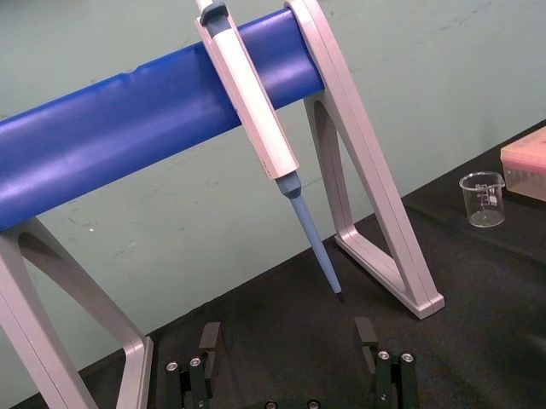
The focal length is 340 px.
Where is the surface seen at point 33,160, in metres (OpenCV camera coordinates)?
(-0.176, -0.032, 0.244)

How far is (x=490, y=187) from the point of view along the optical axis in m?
0.306

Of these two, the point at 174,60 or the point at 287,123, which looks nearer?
the point at 174,60

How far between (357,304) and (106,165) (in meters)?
0.244

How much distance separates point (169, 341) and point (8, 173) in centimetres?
24.2

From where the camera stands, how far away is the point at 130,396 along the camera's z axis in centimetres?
32.0

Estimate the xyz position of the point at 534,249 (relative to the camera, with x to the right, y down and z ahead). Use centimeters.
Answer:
(21.7, 3.8, 28.2)

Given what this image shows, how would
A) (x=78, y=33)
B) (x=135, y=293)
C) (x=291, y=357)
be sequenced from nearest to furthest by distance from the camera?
(x=291, y=357), (x=78, y=33), (x=135, y=293)

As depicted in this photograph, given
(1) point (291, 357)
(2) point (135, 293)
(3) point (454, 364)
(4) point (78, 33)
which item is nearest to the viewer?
(3) point (454, 364)

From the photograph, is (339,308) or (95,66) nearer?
(339,308)

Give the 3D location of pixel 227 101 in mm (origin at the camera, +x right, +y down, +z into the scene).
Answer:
(-37, -78, 256)

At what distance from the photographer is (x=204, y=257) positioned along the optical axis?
27.29 inches

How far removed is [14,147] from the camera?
24.1 centimetres

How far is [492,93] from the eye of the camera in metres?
0.787

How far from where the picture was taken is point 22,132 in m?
0.241

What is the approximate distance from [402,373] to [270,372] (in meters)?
0.182

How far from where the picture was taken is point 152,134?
25.0 centimetres

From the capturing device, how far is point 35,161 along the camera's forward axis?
0.244 m

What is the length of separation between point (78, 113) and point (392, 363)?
0.254 meters

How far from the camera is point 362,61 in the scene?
0.672m

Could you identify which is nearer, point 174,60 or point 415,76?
point 174,60

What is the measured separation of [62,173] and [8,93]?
0.420 meters

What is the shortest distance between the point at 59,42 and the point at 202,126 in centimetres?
44.7
